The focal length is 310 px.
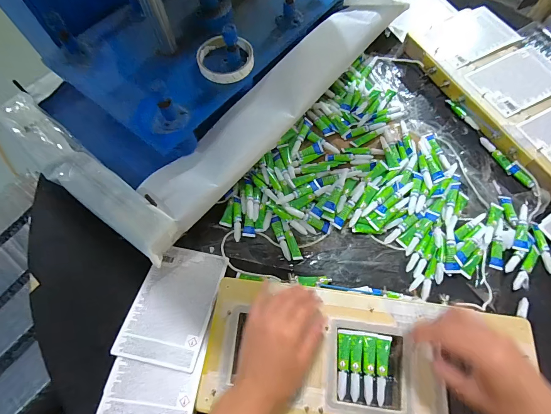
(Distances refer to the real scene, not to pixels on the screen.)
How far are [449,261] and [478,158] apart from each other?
217 mm

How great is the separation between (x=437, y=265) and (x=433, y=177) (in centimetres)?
14.6

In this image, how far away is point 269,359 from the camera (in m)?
0.328

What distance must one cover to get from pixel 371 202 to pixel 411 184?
0.082 metres

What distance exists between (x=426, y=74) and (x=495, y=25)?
0.596ft

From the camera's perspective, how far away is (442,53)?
615 millimetres

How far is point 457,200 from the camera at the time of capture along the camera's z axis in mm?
513

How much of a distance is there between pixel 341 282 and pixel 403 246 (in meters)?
0.116

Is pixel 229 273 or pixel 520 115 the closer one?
pixel 229 273

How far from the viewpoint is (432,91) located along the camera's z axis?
62.6cm

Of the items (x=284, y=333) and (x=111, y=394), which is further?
(x=111, y=394)

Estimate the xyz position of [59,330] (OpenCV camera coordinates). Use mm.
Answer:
(-325, 186, 459)

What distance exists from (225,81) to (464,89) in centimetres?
45.2

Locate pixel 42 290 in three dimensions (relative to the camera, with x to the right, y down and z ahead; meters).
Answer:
(-0.365, 0.131, 0.479)

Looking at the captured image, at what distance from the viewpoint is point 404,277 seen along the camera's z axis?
0.475m

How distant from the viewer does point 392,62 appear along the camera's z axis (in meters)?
0.651

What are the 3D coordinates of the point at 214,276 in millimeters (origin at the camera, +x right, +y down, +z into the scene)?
(-93, 107, 469)

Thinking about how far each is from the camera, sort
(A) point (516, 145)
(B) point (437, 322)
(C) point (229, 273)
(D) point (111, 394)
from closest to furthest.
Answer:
(B) point (437, 322), (D) point (111, 394), (C) point (229, 273), (A) point (516, 145)

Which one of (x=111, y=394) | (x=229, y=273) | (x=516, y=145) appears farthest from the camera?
(x=516, y=145)

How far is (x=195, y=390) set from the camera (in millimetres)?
390

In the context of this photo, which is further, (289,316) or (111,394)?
(111,394)

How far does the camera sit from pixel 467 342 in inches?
11.33

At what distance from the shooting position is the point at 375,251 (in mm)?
495
